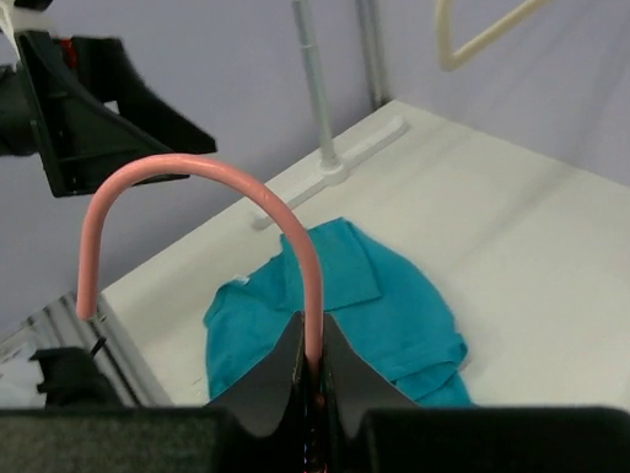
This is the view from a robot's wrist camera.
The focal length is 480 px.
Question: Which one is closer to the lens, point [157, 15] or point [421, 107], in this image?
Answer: point [157, 15]

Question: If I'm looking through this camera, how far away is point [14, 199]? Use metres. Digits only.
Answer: 0.708

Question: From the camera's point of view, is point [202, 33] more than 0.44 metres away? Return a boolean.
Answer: True

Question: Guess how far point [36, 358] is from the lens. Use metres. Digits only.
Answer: 0.511

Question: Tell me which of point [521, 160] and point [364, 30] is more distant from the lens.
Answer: point [364, 30]

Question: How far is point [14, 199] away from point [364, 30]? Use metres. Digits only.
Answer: 0.672

